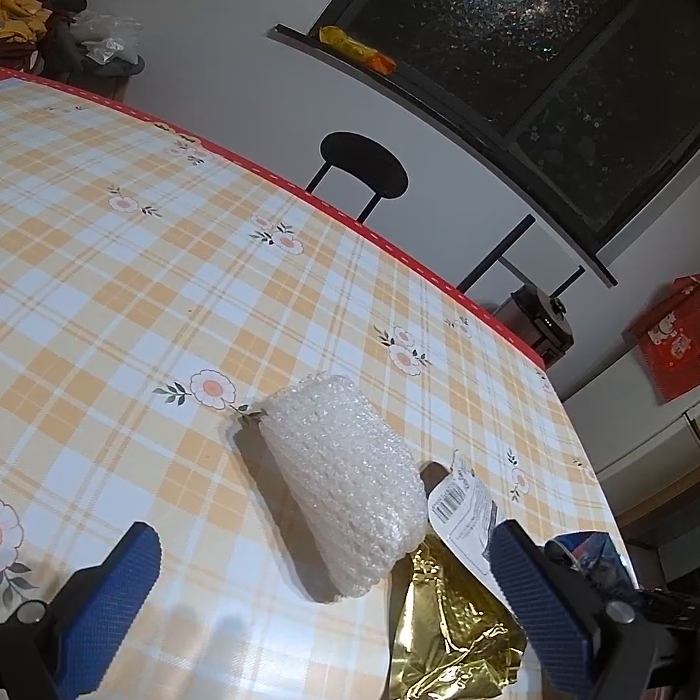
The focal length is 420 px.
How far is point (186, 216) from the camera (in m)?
0.35
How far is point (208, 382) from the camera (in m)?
0.26
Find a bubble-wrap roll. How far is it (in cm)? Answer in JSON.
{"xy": [351, 473], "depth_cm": 21.4}
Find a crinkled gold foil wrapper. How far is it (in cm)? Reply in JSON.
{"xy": [459, 643], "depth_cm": 21.6}
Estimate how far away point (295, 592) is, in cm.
21.1
